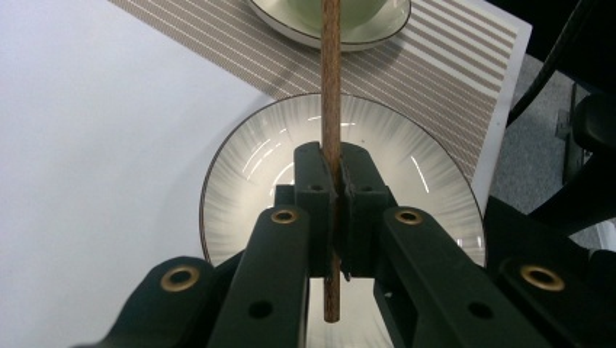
What's farther from the viewpoint: the chopstick at <330, 87> or the ribbed plate at <247, 167>? Answer: I'd go with the ribbed plate.
Tell me the distance between the camera and the spot at pixel <215, 112>. Answer: That's 25.7 centimetres.
Give an estimate of the distance between the chopstick at <330, 87> and the ribbed plate at <247, 167>. Answer: It's about 12.8 centimetres.
Is it the spot at pixel <471, 142> or the spot at pixel <191, 286> that's closer to the camera? Answer: Looks like the spot at pixel <191, 286>.
Which is closer to where the photo was taken from, the spot at pixel <317, 36> or the spot at pixel <557, 87>? Answer: The spot at pixel <317, 36>, it seems.
